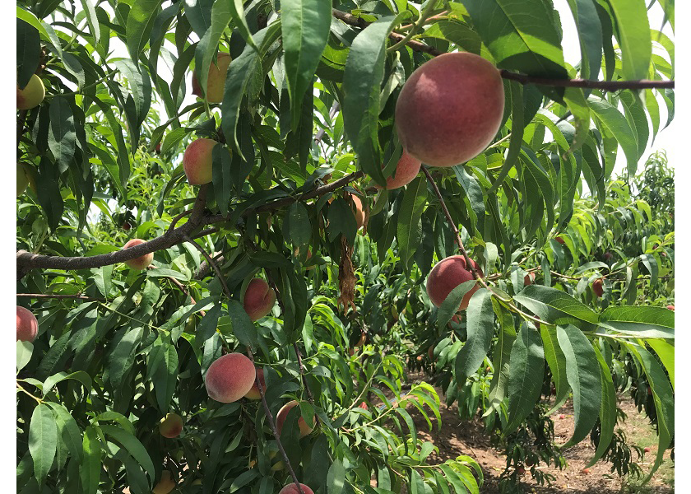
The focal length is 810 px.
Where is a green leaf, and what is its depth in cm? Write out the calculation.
Pixel: (366, 92)
Edges: (363, 170), (374, 21)
Span in pixels = √((374 - 363)² + (170 - 21)²) = 149 px
Real span ≈ 8.7 cm
Depth = focal length × real span / span in pixels = 810 × 8.7 / 149 = 47.3 cm
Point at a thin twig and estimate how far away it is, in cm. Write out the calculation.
Pixel: (60, 296)
Edges: (16, 294), (105, 300)
Span in pixels = √((105 - 16)² + (300 - 294)²) = 89 px
Real span ≈ 11.2 cm
Depth = focal length × real span / span in pixels = 810 × 11.2 / 89 = 101.9 cm
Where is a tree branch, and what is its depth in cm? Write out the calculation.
Pixel: (517, 76)
Edges: (334, 16), (672, 88)
Span in pixels = √((672 - 334)² + (88 - 16)²) = 346 px
Real span ≈ 21.5 cm
Depth = focal length × real span / span in pixels = 810 × 21.5 / 346 = 50.3 cm
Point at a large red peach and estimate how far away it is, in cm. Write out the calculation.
Pixel: (450, 109)
Edges: (414, 156), (487, 60)
Span in pixels = √((487 - 414)² + (156 - 60)²) = 121 px
Real span ≈ 7.4 cm
Depth = focal length × real span / span in pixels = 810 × 7.4 / 121 = 49.5 cm
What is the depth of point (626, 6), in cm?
47.5
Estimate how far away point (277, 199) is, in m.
0.964
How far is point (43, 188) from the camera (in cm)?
98.2
